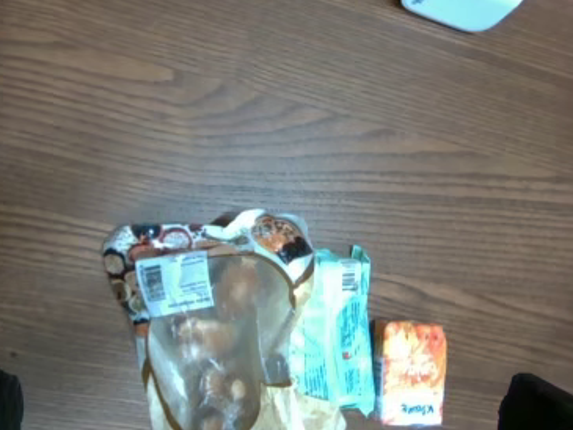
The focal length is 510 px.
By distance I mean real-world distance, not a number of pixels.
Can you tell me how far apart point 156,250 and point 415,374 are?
21.4 cm

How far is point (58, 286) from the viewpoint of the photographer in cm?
34.3

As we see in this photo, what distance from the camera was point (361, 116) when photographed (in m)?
0.42

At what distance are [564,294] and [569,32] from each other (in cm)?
24.7

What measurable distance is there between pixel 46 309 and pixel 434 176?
0.32 metres

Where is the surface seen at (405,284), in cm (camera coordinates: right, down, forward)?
(9.7, 5.7, 42.4)

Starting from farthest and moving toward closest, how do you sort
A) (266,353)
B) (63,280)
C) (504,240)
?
(504,240) → (266,353) → (63,280)

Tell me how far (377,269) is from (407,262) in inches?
1.09

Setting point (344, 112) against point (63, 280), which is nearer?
point (63, 280)

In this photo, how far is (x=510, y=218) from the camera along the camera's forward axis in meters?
0.46

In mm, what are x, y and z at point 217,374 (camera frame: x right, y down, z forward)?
(-51, 116, 369)

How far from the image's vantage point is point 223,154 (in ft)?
1.26

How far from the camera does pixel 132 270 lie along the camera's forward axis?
346 millimetres

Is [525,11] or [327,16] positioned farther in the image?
[525,11]

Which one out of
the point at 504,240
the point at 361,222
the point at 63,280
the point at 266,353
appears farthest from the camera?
the point at 504,240

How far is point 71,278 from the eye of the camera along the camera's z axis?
346 mm

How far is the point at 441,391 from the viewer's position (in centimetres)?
39.5

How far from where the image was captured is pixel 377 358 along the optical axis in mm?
392

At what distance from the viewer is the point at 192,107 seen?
381 mm

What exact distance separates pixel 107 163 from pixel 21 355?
14.3 cm

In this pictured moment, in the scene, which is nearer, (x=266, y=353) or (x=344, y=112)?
(x=266, y=353)

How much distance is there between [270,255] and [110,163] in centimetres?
13.2

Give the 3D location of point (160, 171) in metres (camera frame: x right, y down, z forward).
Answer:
(-0.093, -0.032, 0.370)
